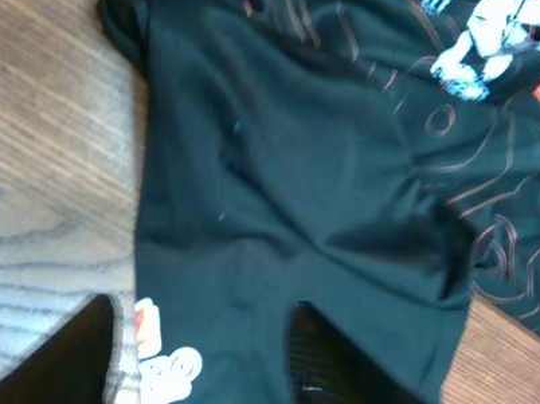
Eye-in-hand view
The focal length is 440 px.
distance camera the fabric located at [390, 163]
A) 19.7 centimeters
B) 61.0 centimeters
C) 34.7 centimeters
D) 11.2 centimeters
A)
Would lining up on the fabric located at [390, 163] mean heading right?
A) Yes
B) No
A)
